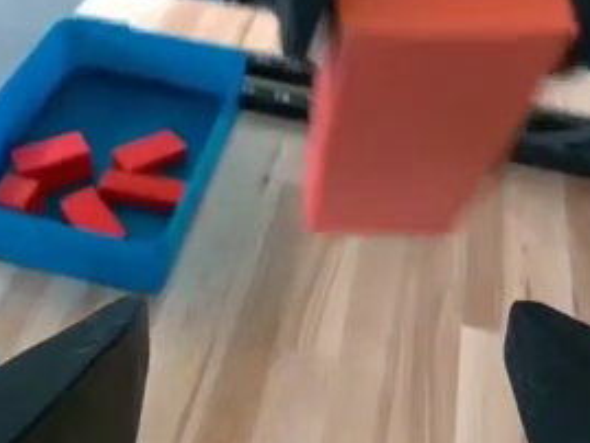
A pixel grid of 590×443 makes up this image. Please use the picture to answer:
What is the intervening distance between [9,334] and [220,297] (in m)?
0.154

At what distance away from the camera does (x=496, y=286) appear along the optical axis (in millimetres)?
575

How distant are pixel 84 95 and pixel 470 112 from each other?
632 mm

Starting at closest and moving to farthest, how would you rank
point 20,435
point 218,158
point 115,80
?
point 20,435, point 218,158, point 115,80

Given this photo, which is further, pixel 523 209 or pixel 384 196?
pixel 523 209

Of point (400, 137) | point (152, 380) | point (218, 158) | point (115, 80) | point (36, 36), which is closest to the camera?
point (400, 137)

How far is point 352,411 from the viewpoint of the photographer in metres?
0.486

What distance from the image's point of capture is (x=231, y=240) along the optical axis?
58.3 centimetres

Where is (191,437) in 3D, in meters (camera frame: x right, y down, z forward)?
(-0.067, 0.140, 0.461)

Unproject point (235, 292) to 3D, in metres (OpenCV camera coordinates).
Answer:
(-0.046, 0.055, 0.545)

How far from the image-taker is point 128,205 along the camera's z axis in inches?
23.36

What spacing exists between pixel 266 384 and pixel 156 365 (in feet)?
0.256

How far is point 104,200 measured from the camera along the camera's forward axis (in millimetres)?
594

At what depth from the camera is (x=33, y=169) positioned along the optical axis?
1.886 feet

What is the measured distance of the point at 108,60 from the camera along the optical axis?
69.6cm

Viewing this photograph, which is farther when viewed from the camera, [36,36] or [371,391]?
[36,36]

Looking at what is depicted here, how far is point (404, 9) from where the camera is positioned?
92mm

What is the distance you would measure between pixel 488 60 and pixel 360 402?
0.421 meters

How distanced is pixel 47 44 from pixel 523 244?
1.513ft

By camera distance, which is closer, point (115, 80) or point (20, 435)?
point (20, 435)

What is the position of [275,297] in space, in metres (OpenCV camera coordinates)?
(-0.016, 0.058, 0.547)

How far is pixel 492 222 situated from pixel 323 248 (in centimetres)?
15.5

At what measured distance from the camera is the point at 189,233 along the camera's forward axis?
58.3 cm
